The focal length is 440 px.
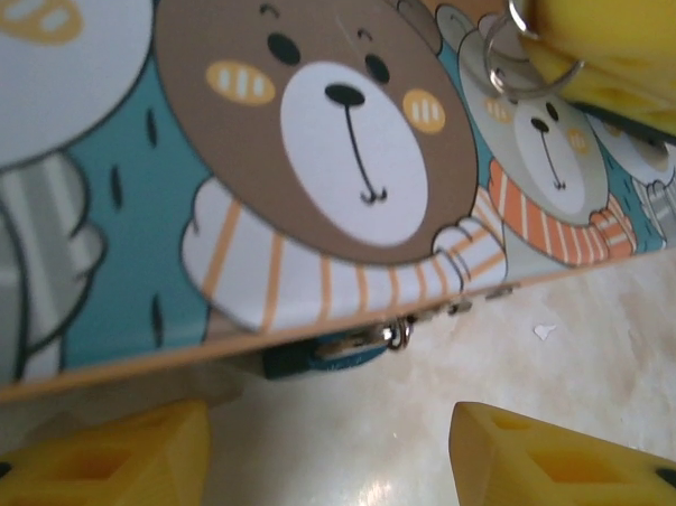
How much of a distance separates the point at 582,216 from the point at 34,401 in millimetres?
115

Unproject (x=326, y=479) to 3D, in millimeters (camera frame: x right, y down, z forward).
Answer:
(-3, 61, 117)

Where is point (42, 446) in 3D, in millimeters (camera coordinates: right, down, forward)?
(-47, 31, 68)

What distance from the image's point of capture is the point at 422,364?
0.15 metres

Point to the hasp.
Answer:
[397, 333]

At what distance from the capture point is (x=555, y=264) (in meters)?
0.07

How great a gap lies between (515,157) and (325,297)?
4.8 cm

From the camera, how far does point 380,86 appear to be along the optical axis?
0.211ft

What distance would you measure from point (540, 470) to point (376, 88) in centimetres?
6.0

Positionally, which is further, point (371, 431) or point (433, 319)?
point (433, 319)

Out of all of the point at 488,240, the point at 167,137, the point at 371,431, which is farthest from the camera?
the point at 371,431

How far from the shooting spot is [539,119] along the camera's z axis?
85 mm

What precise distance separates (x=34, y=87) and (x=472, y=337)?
0.15 metres

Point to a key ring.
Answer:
(501,56)

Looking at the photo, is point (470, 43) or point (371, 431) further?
point (371, 431)

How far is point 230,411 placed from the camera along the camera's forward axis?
0.356ft

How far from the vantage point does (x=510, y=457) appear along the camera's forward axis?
6.7 cm

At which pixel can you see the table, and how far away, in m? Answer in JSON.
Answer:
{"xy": [603, 348], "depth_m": 0.209}

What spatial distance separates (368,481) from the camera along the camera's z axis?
4.83 inches

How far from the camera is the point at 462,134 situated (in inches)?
2.81
